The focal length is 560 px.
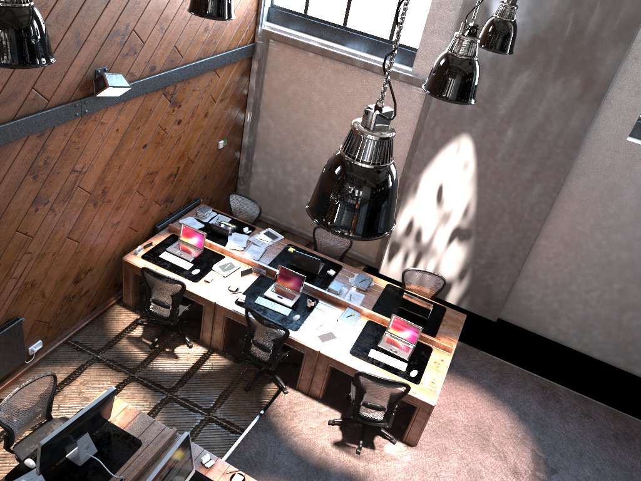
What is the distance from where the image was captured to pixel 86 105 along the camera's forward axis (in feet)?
17.8

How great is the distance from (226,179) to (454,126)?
3742 millimetres

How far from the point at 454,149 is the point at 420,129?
624 millimetres

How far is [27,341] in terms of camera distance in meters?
6.03

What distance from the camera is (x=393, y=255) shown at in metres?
8.47

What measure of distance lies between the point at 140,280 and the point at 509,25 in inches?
220

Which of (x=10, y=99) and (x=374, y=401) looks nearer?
(x=10, y=99)

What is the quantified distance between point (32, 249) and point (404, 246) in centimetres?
498

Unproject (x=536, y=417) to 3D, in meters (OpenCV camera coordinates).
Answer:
(2.74, 2.24, 7.02)

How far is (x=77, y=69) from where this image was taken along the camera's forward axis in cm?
522

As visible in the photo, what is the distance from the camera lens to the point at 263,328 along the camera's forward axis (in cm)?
613

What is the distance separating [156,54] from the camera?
20.3 feet

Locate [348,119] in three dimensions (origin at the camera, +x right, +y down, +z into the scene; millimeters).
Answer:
(408, -1773, 8127)

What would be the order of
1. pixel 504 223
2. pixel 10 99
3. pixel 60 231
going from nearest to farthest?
pixel 10 99 → pixel 60 231 → pixel 504 223

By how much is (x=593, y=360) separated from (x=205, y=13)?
23.3 feet

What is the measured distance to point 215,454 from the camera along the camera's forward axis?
5.75 m

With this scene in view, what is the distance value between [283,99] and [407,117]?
193 centimetres

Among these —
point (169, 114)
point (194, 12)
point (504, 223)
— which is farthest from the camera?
point (504, 223)

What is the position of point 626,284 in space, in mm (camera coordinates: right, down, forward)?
(4163, 601, 7556)

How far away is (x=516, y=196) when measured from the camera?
7.29m

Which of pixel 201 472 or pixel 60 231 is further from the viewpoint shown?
pixel 60 231

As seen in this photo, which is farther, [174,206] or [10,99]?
[174,206]

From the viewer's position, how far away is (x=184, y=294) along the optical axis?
672 cm
